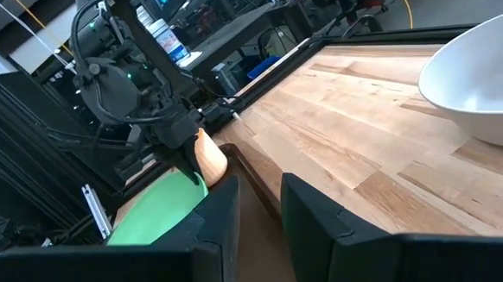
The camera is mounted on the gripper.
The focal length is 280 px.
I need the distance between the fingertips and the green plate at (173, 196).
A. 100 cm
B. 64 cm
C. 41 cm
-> C.
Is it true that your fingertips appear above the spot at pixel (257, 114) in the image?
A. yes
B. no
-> B.
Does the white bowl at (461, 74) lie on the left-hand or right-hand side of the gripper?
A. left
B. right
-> B.
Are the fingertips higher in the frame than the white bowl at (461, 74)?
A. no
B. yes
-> A.
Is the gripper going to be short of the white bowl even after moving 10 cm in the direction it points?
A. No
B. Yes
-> B.
